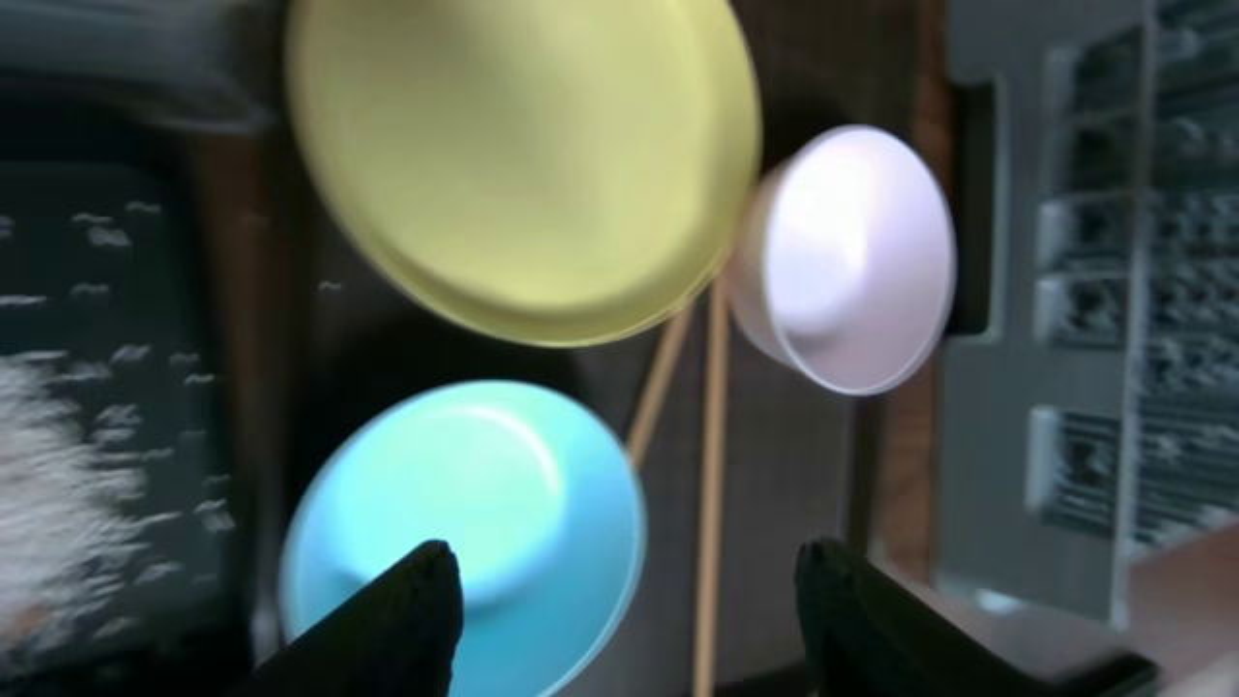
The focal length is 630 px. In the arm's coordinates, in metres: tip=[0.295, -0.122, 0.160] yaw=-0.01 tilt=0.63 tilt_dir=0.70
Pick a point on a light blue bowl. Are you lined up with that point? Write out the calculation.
Light blue bowl: at (484, 467)
Spot straight below the gripper: (413, 412)
Offset right in the image ≈ 0.027 m
Offset up in the image ≈ -0.025 m
Image right, in the arm's axes = (cos(yaw), sin(yaw)) = (cos(-0.01), sin(-0.01)) = (1.000, -0.010)
Image up, in the arm's axes = (-sin(yaw), cos(yaw)) = (0.010, 1.000)
Move = offset right · image right + offset up · image up = 0.027 · (1.000, -0.010) + (-0.025) · (0.010, 1.000) = (0.027, -0.025) m
Goal = tip + move = (0.295, -0.122) + (0.027, -0.025) = (0.322, -0.147) m
Length of the move = √(0.027² + (-0.025)²) = 0.037 m
Lined up (within 0.02 m)? 0.037 ≥ 0.02, so no
